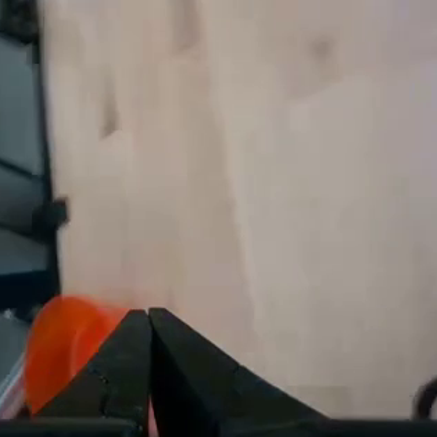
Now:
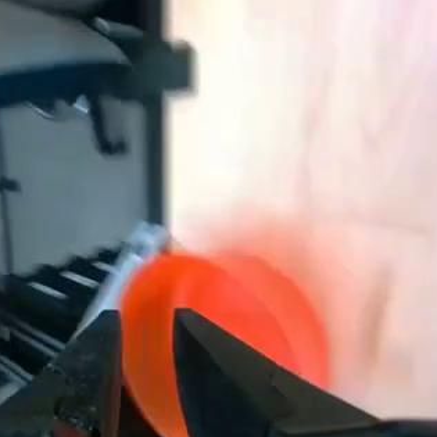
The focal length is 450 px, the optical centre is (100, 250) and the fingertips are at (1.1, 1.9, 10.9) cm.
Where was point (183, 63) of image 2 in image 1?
[63, 208]
